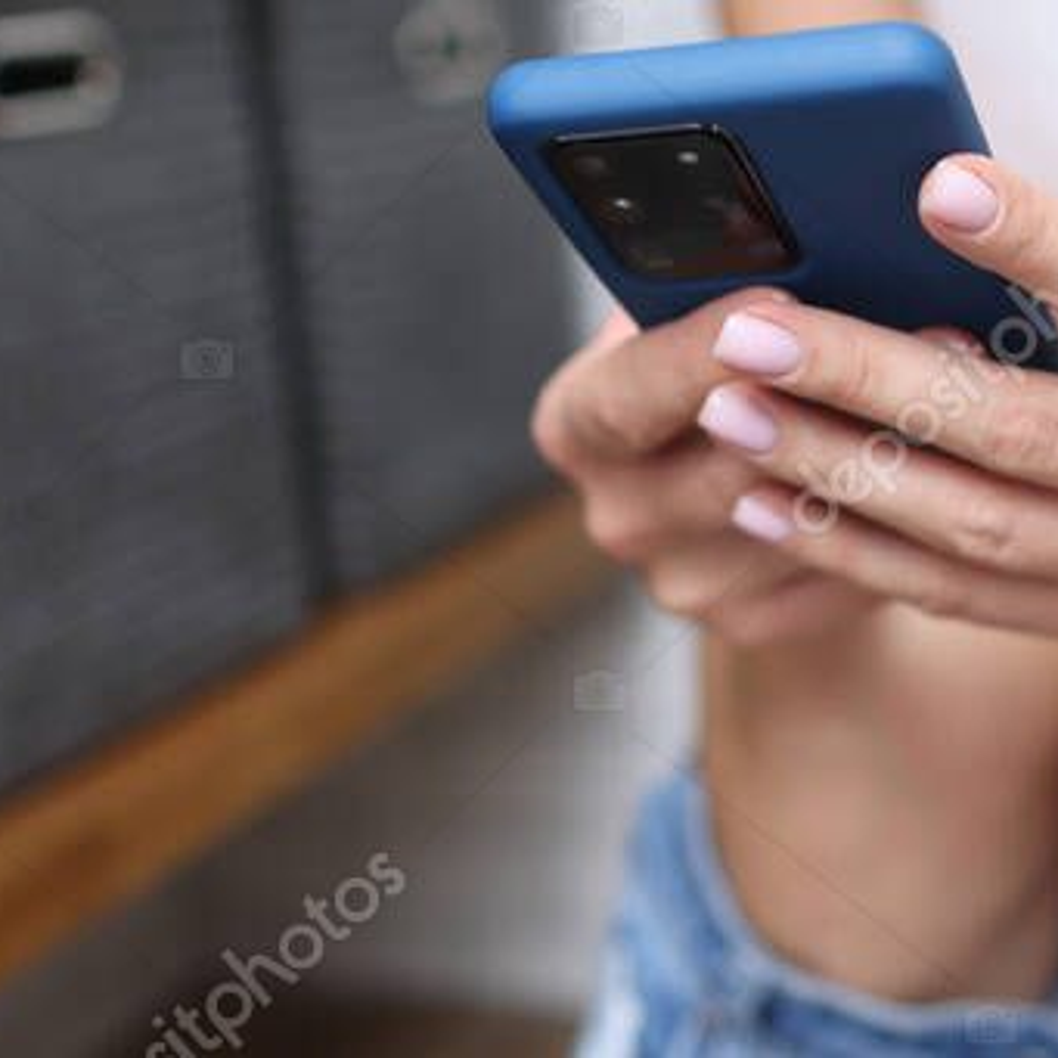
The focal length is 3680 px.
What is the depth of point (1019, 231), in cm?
61.4
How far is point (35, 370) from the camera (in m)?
0.90
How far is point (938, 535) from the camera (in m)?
0.68
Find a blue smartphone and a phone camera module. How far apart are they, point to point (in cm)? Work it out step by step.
Blue smartphone: at (767, 175), depth ≈ 62.2 cm
Phone camera module: at (674, 206), depth ≈ 63.6 cm
Difference in the image plane ≈ 1.7 cm
Depth difference = 63.6 − 62.2 = 1.4 cm
Total distance = √(difference in the image plane² + depth difference²) = √(1.7² + 1.4²) = 2.2 cm
